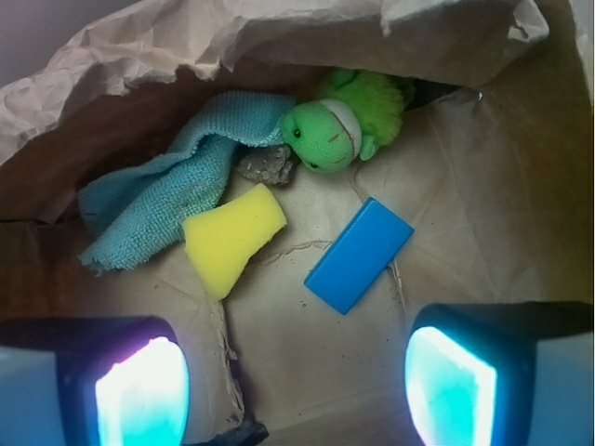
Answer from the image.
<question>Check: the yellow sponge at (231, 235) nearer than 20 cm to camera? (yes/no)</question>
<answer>Yes.</answer>
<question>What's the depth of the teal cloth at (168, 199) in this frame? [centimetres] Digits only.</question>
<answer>16.1</answer>
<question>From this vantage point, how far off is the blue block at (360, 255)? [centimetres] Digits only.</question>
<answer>17.0</answer>
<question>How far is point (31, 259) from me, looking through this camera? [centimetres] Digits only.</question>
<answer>17.8</answer>
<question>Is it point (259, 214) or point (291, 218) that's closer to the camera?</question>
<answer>point (259, 214)</answer>
